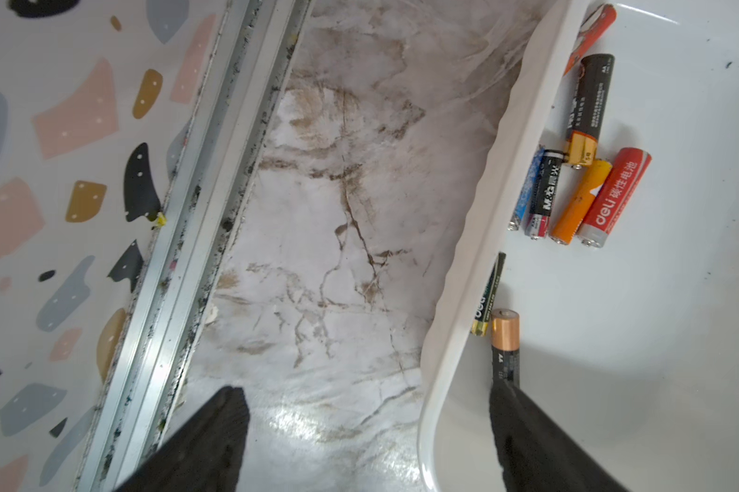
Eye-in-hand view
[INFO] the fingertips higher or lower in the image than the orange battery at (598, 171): lower
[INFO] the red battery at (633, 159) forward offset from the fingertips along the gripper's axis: 9 cm
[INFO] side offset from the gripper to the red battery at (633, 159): 13 cm to the right
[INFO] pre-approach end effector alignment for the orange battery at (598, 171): 12 cm to the right, 4 cm up
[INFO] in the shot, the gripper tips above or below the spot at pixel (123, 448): above
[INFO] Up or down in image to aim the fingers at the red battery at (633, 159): up
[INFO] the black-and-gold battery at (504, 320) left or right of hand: right
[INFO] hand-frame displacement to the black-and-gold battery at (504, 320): 7 cm to the right, 3 cm down, 6 cm forward
